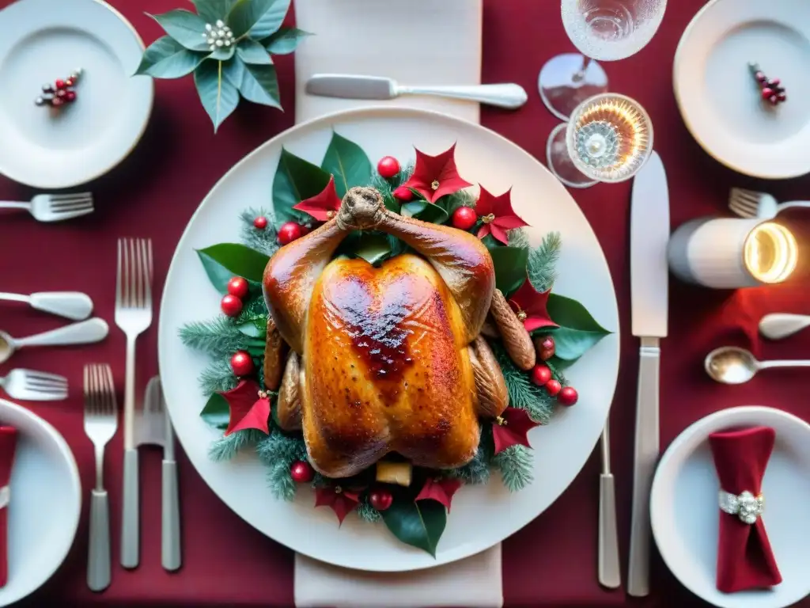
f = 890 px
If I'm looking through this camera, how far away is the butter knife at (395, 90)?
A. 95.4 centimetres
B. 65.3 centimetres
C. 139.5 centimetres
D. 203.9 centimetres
B

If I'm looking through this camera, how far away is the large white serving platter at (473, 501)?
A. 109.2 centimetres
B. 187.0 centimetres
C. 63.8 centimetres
C

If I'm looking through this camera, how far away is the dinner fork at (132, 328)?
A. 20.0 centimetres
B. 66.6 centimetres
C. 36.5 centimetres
B

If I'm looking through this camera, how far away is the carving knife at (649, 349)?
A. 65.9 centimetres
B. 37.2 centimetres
A

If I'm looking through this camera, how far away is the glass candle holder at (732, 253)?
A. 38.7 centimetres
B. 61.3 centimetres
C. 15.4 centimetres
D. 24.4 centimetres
B

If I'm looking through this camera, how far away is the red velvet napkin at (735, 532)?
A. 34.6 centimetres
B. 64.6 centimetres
B

